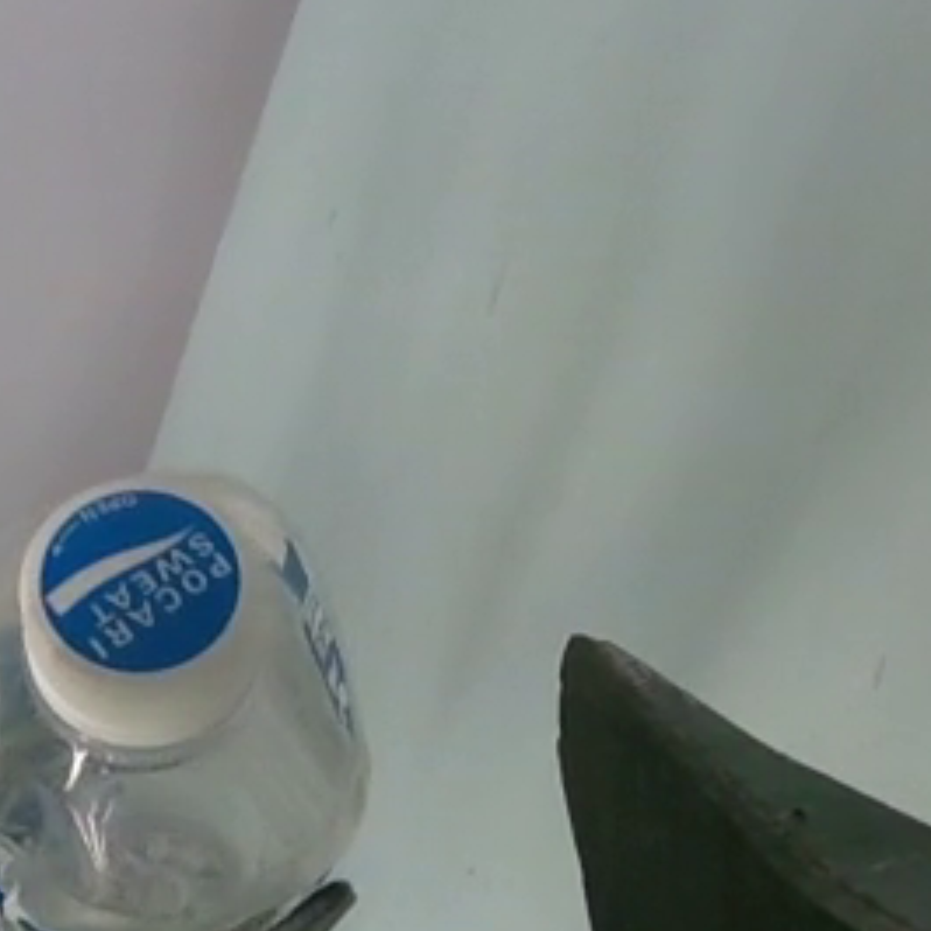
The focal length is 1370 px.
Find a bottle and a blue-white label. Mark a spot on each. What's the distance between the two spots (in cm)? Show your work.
Bottle: pixel (180, 771), depth ~ 18.9 cm
Blue-white label: pixel (141, 568), depth ~ 17.5 cm
Difference in the image plane ~ 2.9 cm
Depth difference = 18.9 - 17.5 = 1.4 cm
Distance = sqrt(difference in the image plane**2 + depth difference**2) = sqrt(2.9**2 + 1.4**2) = 3.2 cm
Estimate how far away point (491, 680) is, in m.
0.545
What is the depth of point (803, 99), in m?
0.472
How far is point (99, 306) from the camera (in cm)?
82.2
